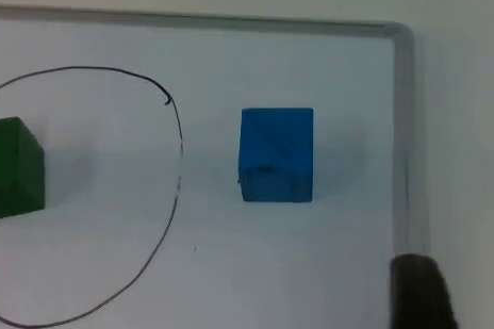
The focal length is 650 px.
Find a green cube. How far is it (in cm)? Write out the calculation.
Position in the image: (6, 170)
Opposite edges: (7, 117), (7, 216)
Apparent span = 216 - 117 = 99 px
True span ≈ 6.8 cm
Distance from the camera = focal length * true span / apparent span = 650 * 6.8 / 99 = 44.6 cm
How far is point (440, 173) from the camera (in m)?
0.468
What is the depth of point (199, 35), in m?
0.538
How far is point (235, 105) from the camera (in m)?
0.500
